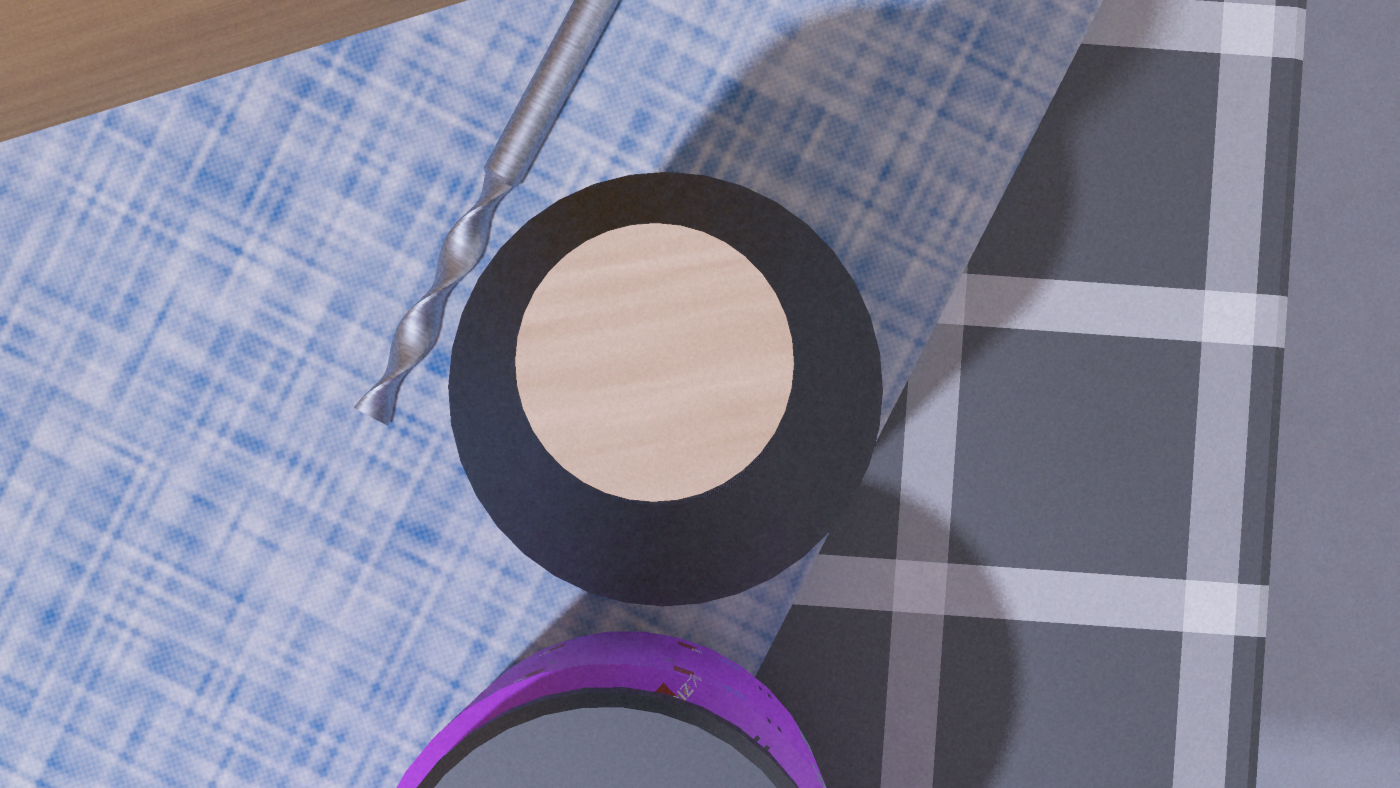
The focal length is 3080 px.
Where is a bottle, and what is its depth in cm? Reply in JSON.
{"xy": [665, 389], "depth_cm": 33.1}
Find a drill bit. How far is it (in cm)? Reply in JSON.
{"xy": [495, 185], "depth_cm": 55.8}
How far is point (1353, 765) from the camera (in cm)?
149.4
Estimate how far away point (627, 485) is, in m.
0.331
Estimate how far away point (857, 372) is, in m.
0.413
